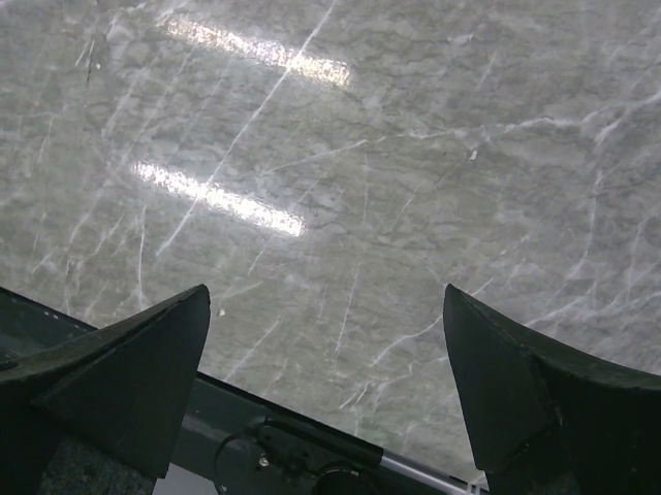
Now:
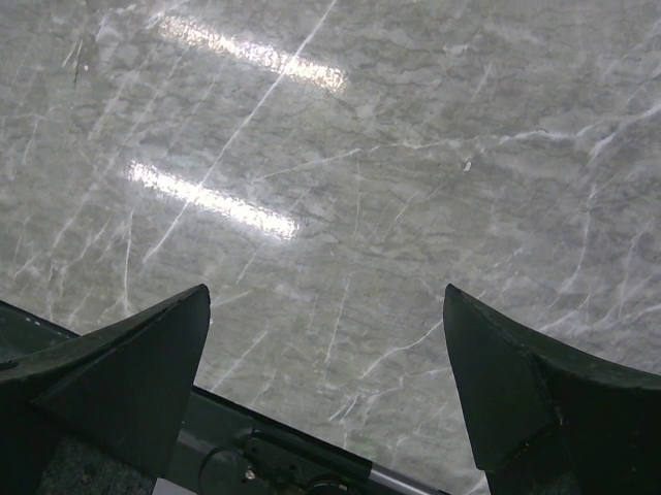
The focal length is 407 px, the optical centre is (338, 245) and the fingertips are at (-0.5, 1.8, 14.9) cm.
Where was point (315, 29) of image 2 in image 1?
[321, 22]
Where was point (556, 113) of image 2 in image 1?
[561, 100]
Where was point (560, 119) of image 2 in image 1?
[565, 105]
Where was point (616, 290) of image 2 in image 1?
[623, 275]
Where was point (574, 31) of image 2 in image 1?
[578, 18]
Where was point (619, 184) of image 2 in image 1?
[625, 169]
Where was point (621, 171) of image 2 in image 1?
[626, 157]
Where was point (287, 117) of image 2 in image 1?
[294, 110]
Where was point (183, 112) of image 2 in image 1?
[193, 108]
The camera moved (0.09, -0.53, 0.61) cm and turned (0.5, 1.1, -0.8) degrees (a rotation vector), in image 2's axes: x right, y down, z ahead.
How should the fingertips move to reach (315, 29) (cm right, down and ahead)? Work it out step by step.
In image 1: (321, 22)
Lens distortion: small
With the camera's turn undone = (321, 22) rotated by (-0.5, -1.1, 0.8) degrees = (316, 26)
Parallax in y = 26 − 29 = -3 px, too small to triangulate
Depth ≈ 30.4 cm
Right of the camera ≈ -1.7 cm
Down from the camera ≈ -16.3 cm
Offset = (right, down, depth) − fingertips = (-1.7, -16.3, 30.4) − (-0.5, 1.8, 14.9) = (-1.2, -18.1, 15.5) cm
Between the fingers? no
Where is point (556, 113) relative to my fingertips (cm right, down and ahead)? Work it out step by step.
In image 1: (561, 100)
Lens distortion: small
With the camera's turn undone = (561, 100) rotated by (-0.5, -1.1, 0.8) degrees = (552, 108)
Parallax in y = 108 − 113 = -5 px, too small to triangulate
Depth ≈ 28.7 cm
Right of the camera ≈ 15.5 cm
Down from the camera ≈ -9.4 cm
Offset = (right, down, depth) − fingertips = (15.5, -9.4, 28.7) − (-0.5, 1.8, 14.9) = (16.0, -11.2, 13.8) cm
Between the fingers? no
